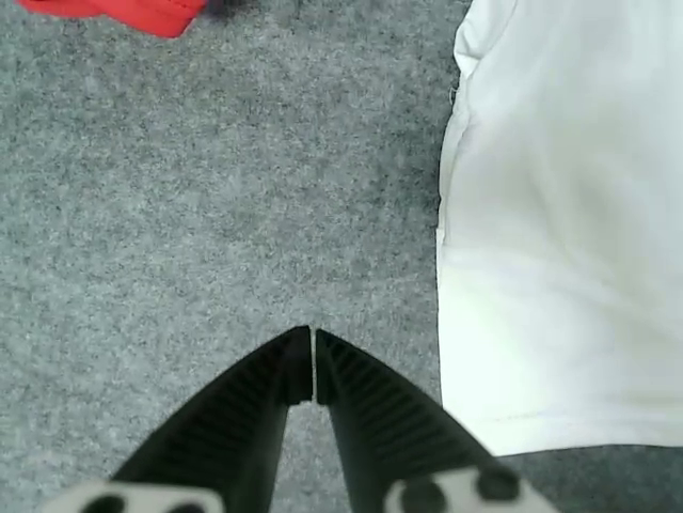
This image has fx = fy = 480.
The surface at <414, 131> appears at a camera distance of 210 mm.
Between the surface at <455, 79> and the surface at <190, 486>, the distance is 184 mm.
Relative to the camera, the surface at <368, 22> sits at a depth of 204 mm.
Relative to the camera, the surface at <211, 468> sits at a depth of 83 mm.
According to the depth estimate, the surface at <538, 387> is 225 mm from the camera.
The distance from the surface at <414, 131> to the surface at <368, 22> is 49 mm.
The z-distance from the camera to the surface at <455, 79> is 205 mm.
